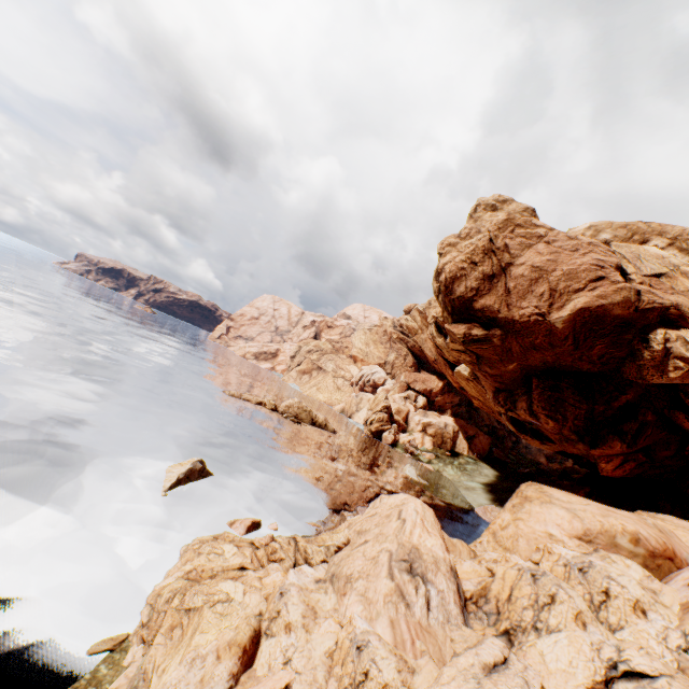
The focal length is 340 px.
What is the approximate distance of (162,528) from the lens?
13.9 m

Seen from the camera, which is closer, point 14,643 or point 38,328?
point 14,643

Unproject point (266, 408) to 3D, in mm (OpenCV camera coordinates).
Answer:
(-10656, 8745, 47031)

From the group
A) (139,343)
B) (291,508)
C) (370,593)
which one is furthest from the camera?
(139,343)

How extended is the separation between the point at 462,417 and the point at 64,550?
2919 inches

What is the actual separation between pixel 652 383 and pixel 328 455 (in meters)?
32.8

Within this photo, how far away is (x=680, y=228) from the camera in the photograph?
3959cm

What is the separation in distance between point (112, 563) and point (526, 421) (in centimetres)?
4330

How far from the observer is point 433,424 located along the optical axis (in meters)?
66.7

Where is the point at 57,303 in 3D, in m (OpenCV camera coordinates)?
(-48.80, -7.05, 58.59)

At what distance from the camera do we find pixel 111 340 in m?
46.9

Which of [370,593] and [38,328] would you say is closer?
[370,593]

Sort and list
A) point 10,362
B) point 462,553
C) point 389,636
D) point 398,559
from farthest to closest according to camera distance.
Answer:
point 10,362, point 462,553, point 398,559, point 389,636

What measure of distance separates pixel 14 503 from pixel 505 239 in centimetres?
4154

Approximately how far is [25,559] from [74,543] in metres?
1.41

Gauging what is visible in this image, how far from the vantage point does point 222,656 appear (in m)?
7.17

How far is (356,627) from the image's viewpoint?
23.4 ft

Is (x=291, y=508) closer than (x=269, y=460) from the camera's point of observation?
Yes

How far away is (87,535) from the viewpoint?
11.9m

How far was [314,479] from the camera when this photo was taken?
2739 centimetres

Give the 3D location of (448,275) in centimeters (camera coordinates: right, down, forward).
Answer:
(1220, -816, 4047)

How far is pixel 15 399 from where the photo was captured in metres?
19.0

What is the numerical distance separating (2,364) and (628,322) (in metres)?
49.5
